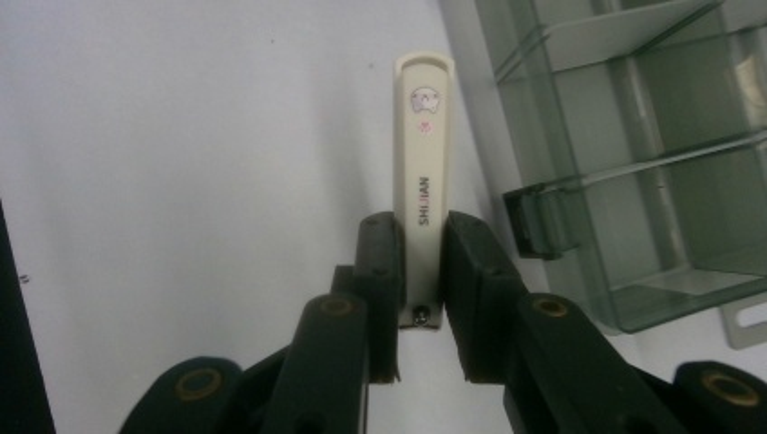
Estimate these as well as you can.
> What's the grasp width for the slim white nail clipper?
The width of the slim white nail clipper is 11 millimetres.
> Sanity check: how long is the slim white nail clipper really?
Lengthwise, the slim white nail clipper comes in at around 61 millimetres.
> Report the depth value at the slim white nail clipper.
From where the picture was taken, the slim white nail clipper is about 80 millimetres away.
